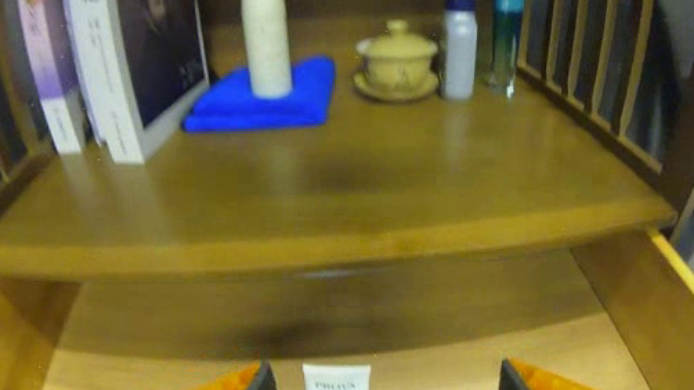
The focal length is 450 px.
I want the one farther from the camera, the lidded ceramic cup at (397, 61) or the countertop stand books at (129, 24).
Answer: lidded ceramic cup
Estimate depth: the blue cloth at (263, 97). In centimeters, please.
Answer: 42.3
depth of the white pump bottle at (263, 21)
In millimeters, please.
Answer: 394
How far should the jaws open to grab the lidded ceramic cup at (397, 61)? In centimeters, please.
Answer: 7.1
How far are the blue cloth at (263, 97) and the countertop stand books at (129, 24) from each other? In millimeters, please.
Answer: 157
